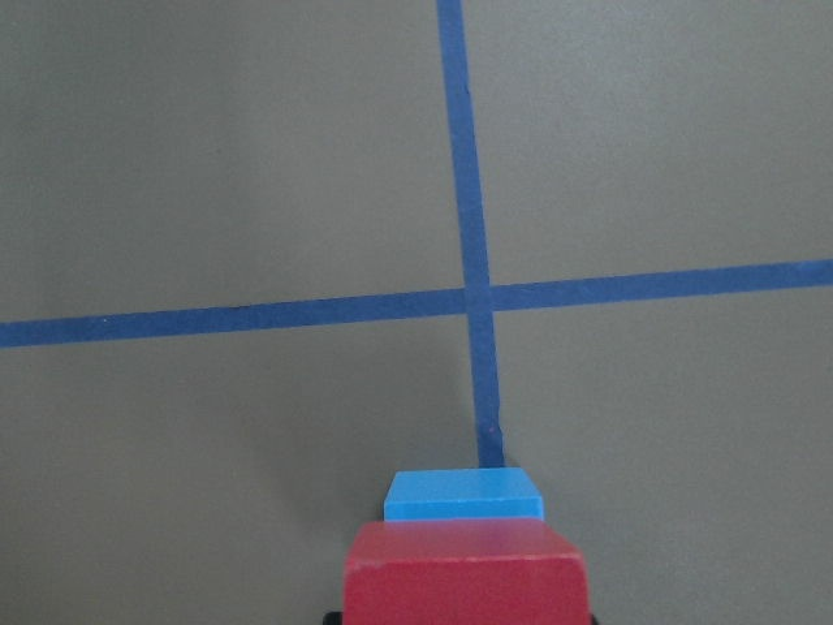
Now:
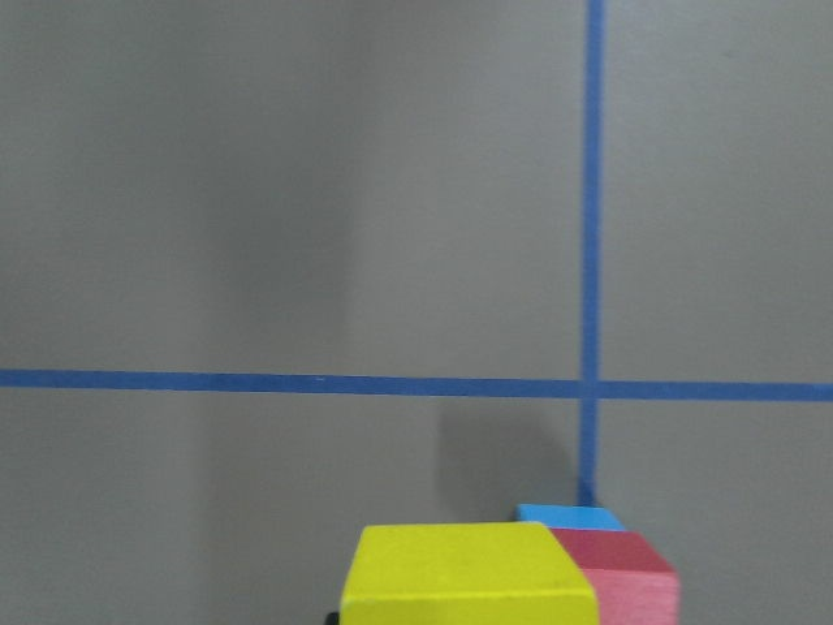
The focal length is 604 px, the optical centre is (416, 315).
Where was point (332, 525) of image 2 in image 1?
[134, 527]
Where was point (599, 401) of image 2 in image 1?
[494, 315]
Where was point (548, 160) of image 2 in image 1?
out of view
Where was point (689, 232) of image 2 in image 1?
[595, 71]
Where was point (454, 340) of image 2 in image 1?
[287, 249]
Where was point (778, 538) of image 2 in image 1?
[771, 486]
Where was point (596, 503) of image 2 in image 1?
[507, 460]
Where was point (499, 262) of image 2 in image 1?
[339, 136]
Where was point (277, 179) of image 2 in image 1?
[32, 55]
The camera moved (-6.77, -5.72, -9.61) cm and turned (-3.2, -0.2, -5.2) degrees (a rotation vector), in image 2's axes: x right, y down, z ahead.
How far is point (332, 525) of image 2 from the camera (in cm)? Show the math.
In image 1: (134, 527)
Lens distortion: small
With the camera's turn undone = (134, 527) rotated by (3.2, 0.2, 5.2) degrees = (125, 464)
Parallax in x = 125 - 332 = -207 px
Pixels from centre = 125 - 416 = -291 px
Depth = (focal length * move right - pixels from centre * move ahead) / parallax = (604 * (-6.77) - (-291) * (-9.61)) / (-207) = (-4089.08 - 2796.51) / (-207) = -6885.59 / (-207) = 33.3 cm
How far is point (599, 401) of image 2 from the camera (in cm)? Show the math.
In image 1: (494, 315)
Lens distortion: small
With the camera's turn undone = (494, 315) rotated by (3.2, 0.2, 5.2) degrees = (497, 288)
Parallax in y = 288 - 401 = -113 px
Pixels from centre = 288 - 315 = -27 px
Depth = (focal length * move down - pixels from centre * move ahead) / parallax = (604 * (-5.72) - (-27) * (-9.61)) / (-113) = (-3454.88 - 259.47) / (-113) = -3714.35 / (-113) = 32.9 cm
